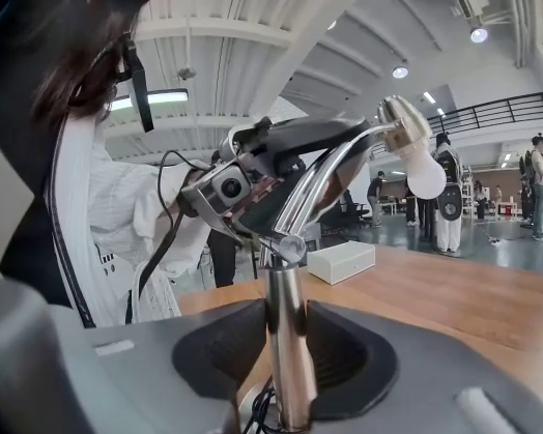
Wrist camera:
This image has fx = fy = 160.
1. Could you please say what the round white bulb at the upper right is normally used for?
Giving light
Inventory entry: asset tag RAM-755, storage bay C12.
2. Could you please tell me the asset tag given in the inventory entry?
The asset tag is RAM-755.
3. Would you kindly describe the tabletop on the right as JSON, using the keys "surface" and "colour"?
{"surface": "table", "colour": "light brown"}
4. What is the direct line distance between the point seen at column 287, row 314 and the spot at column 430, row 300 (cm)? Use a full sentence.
The distance from the point seen at column 287, row 314 to the spot at column 430, row 300 is 46 cm.
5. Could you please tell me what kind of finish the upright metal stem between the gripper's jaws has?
Shiny and metallic
